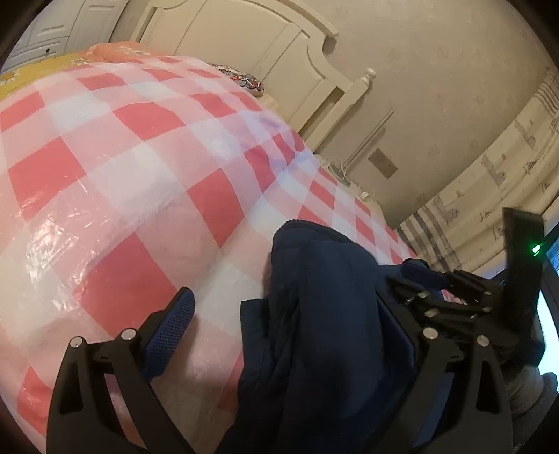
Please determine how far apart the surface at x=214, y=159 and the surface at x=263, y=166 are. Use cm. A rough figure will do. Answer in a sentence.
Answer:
In the real scene, the surface at x=214, y=159 and the surface at x=263, y=166 are separated by 9 cm, point to point.
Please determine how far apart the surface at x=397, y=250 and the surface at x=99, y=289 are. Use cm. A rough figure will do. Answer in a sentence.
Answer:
In the real scene, the surface at x=397, y=250 and the surface at x=99, y=289 are separated by 53 cm, point to point.
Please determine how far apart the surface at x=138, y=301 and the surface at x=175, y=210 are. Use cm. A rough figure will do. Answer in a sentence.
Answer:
In the real scene, the surface at x=138, y=301 and the surface at x=175, y=210 are separated by 7 cm, point to point.
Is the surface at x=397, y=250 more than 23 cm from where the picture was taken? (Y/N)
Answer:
Y
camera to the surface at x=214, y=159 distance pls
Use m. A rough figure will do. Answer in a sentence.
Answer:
The z-distance from the camera to the surface at x=214, y=159 is 0.19 m.
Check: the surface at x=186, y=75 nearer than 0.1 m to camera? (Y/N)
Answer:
N
